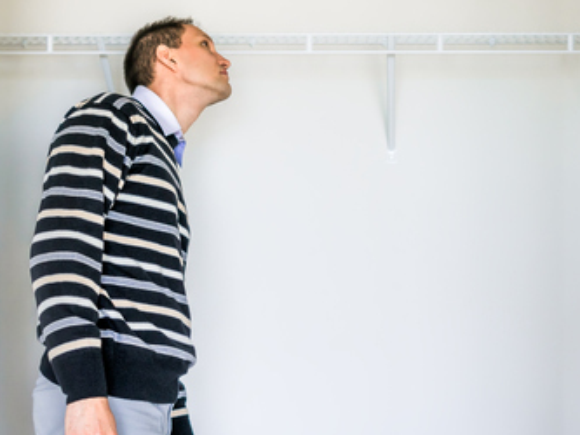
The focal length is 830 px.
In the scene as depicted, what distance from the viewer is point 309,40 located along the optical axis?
1.92 meters

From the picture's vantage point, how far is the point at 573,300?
2096 millimetres

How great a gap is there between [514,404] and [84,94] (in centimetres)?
135

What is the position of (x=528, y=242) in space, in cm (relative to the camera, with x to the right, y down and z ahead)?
(61, 6, 210)

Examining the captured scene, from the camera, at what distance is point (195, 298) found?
2.12m

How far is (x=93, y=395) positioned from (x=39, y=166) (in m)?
0.93

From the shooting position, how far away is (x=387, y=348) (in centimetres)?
212

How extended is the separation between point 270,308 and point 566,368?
0.76m

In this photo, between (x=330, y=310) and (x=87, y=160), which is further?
(x=330, y=310)

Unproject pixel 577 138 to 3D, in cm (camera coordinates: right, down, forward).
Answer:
(73, -20, 209)

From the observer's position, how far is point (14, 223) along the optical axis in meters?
2.12

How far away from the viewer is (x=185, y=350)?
5.15 ft

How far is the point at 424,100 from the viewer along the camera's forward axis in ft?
6.92

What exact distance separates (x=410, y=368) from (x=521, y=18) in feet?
3.07

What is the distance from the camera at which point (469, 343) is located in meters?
2.11

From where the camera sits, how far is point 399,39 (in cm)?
205

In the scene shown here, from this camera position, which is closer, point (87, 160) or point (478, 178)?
point (87, 160)

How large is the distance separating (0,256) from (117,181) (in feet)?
2.55

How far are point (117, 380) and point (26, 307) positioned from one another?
75cm

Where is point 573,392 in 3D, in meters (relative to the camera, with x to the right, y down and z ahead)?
(0.72, 0.44, 2.10)

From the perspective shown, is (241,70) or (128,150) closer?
(128,150)
